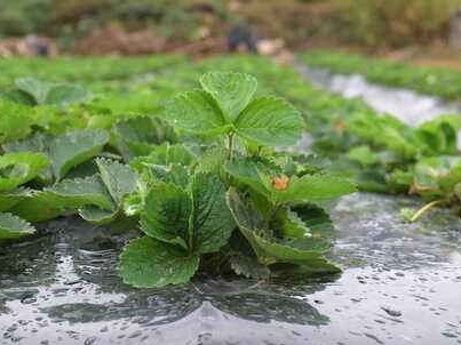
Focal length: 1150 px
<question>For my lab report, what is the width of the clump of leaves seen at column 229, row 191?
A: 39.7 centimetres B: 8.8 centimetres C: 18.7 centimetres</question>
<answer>C</answer>
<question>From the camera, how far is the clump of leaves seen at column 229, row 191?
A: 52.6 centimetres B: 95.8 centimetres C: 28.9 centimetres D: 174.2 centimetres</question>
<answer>B</answer>
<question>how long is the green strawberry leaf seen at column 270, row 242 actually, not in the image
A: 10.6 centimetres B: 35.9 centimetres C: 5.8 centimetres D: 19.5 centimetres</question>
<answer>A</answer>
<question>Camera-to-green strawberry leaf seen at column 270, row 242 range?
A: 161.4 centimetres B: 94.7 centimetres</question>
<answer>B</answer>
